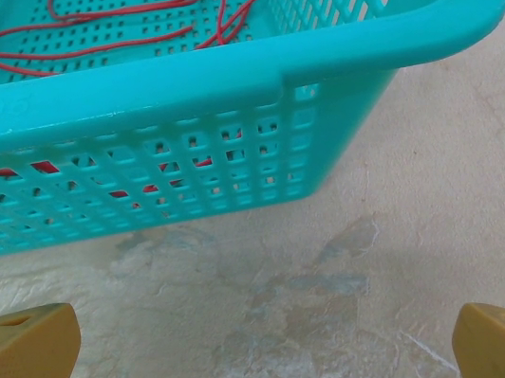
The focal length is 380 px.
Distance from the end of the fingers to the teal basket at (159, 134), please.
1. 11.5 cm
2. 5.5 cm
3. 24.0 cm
2. 5.5 cm
